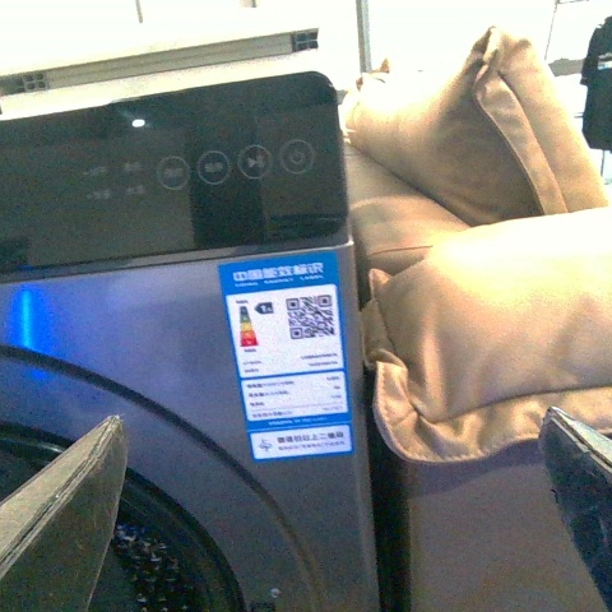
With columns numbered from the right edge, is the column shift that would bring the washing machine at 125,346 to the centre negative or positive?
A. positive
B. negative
B.
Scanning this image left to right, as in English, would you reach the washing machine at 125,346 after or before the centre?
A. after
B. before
B.
